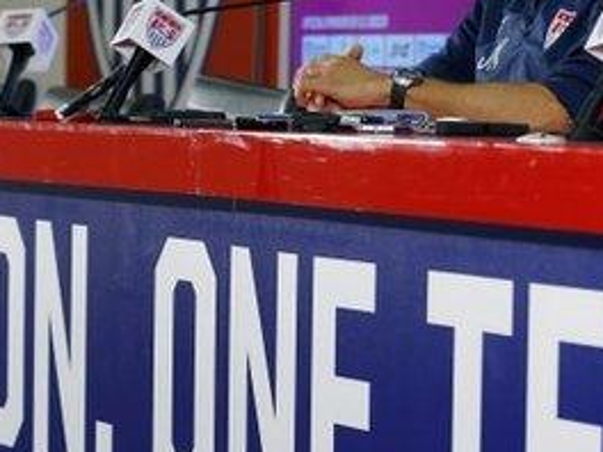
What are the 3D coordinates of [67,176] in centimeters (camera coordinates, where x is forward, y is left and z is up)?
(627, 29, 6)

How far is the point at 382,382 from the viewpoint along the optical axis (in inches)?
200

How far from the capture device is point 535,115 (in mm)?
6370

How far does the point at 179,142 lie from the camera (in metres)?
5.78

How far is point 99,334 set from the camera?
20.1 ft

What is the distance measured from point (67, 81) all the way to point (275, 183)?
37.2 feet

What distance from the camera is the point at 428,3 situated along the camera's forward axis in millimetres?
13056

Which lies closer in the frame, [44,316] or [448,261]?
[448,261]

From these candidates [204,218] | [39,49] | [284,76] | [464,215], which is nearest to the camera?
[464,215]

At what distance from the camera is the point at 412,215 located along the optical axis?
4.99m

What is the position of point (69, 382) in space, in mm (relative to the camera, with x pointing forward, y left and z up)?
(6257, 288, -194)

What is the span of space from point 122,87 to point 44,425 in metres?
0.59

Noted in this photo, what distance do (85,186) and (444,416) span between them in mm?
1344

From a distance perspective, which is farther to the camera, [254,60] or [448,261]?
[254,60]

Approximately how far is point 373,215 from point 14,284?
1.45 meters

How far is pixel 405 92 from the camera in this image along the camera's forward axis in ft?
22.4

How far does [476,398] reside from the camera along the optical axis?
4830mm

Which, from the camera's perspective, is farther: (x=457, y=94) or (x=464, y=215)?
(x=457, y=94)

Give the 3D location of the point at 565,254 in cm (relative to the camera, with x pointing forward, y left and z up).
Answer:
(459, -24, -3)

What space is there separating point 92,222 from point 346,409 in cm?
101

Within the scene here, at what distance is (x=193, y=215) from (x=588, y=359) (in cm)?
129

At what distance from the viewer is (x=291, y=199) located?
17.6 ft

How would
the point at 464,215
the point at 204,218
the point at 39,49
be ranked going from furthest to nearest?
the point at 39,49, the point at 204,218, the point at 464,215
